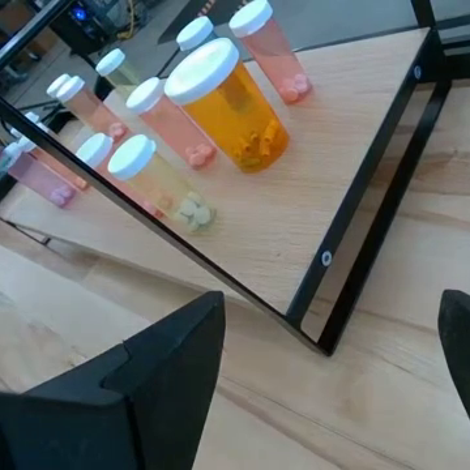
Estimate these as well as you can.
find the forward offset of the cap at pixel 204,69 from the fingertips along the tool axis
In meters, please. 0.115 meters.
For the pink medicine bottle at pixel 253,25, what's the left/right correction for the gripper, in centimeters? 2.8 centimeters to the left.
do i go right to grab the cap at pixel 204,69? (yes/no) No.
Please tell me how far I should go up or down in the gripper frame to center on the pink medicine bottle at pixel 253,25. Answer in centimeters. 7.9 centimeters up.
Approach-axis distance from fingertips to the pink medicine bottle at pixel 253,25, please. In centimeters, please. 14.8 centimeters.
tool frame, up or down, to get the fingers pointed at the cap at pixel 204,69 Up.
